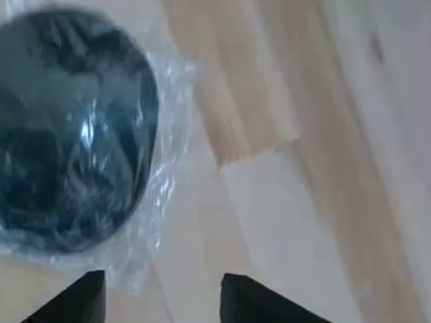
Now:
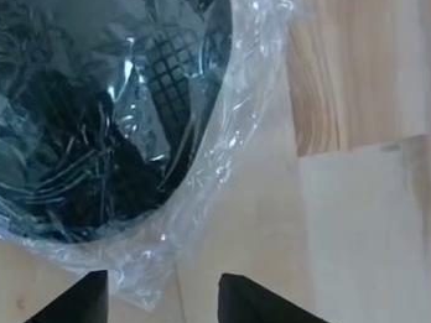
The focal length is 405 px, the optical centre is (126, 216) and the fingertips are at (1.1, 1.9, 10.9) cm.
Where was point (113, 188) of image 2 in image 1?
[96, 208]
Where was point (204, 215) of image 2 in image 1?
[163, 217]
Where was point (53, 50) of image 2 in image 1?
[41, 117]
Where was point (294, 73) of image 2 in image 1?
[203, 109]
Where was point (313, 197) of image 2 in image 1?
[236, 193]
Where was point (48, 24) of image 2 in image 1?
[34, 100]
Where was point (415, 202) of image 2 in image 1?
[305, 189]
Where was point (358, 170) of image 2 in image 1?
[261, 170]
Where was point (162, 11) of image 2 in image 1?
[110, 83]
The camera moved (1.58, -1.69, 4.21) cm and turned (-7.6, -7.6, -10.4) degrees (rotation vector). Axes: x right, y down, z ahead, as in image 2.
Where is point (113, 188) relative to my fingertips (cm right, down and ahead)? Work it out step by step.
In image 1: (96, 208)
Lens distortion: small
Without the rotation = (96, 208) rotated by (7.6, 7.6, 10.4) degrees = (156, 154)
Shift in x = 156 - 113 = 43 px
Pixels from centre = 156 - 126 = 30 px
Depth = (focal length × move right - pixels from centre × move ahead) / shift = (405 × 1.58 - 30 × 4.21) / 43 = (639.9 - 126.3) / 43 = 513.6 / 43 = 11.9 cm
Right of the camera = (x - centre x) × depth / focal length = (113 - 126) × 11.9 / 405 = -0.4 cm
Down from the camera = (y - centre y) × depth / focal length = (188 - 216) × 11.9 / 405 = -0.8 cm
Offset = (right, down, depth) - fingertips = (-0.4, -0.8, 11.9) - (1.1, 1.9, 10.9) = (-1.5, -2.7, 1.0) cm
Between the fingers? no
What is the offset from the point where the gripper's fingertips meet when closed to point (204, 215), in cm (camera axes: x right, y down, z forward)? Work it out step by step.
In image 1: (163, 217)
Lens distortion: small
Without the rotation = (163, 217) rotated by (7.6, 7.6, 10.4) degrees = (223, 175)
Shift in y = 175 - 215 = -40 px
Pixels from centre = 175 - 216 = -41 px
Depth = (focal length × move down - pixels from centre × move ahead) / shift = (405 × (-1.69) - (-41) × 4.21) / (-40) = (-684.45 - (-172.61)) / (-40) = -511.84 / (-40) = 12.8 cm
Right of the camera = (x - centre x) × depth / focal length = (204 - 126) × 12.8 / 405 = 2.5 cm
Down from the camera = (y - centre y) × depth / focal length = (215 - 216) × 12.8 / 405 = 0.0 cm
Offset = (right, down, depth) - fingertips = (2.5, 0.0, 12.8) - (1.1, 1.9, 10.9) = (1.4, -1.9, 1.9) cm
Between the fingers? no
